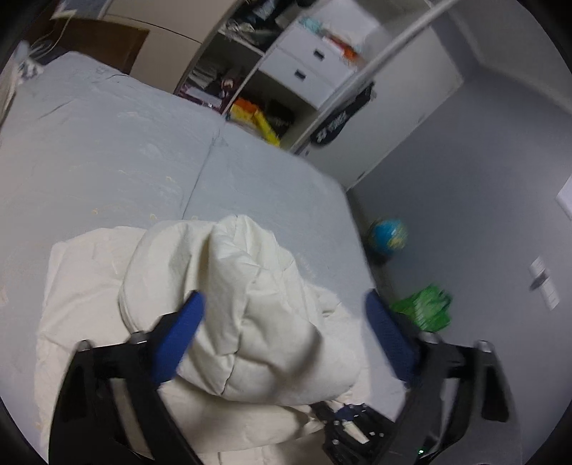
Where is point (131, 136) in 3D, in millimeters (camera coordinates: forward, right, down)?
(409, -385, -243)

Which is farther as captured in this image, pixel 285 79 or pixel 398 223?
pixel 398 223

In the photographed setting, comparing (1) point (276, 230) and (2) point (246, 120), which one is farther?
(2) point (246, 120)

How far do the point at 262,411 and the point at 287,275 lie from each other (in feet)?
0.63

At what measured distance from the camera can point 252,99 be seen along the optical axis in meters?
1.54

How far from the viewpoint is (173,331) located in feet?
0.24

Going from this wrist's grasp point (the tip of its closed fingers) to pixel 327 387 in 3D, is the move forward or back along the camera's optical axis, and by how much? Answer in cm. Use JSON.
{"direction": "forward", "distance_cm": 2.3}

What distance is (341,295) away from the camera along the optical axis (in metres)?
0.55

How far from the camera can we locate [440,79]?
1.37 m

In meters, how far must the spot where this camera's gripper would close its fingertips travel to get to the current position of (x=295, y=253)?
0.41

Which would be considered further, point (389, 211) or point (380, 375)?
point (389, 211)

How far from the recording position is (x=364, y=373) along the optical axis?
37.1cm

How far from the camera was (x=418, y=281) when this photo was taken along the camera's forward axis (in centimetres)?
143.1

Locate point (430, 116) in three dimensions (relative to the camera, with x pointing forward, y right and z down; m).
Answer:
(1.712, 1.516, -1.233)

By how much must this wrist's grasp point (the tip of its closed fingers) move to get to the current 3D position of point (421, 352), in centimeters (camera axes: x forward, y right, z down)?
(-6.8, 5.1, 1.0)

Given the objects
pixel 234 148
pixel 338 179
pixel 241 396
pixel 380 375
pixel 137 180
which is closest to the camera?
pixel 241 396

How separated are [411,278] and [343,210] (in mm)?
1046

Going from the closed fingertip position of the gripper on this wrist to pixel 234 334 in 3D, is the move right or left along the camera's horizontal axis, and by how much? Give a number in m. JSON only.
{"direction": "left", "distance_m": 0.042}

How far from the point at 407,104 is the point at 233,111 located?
160.2 centimetres

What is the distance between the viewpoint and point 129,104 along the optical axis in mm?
460

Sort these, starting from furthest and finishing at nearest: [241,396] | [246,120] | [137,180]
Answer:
1. [246,120]
2. [137,180]
3. [241,396]

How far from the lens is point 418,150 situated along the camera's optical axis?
1.77 metres

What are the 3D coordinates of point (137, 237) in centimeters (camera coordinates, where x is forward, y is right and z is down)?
(27.4, -22.0, 0.5)

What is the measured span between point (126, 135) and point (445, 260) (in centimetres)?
185.1

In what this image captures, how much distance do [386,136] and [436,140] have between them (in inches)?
20.49

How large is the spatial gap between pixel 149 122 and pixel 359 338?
766 mm

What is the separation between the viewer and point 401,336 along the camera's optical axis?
0.07 meters
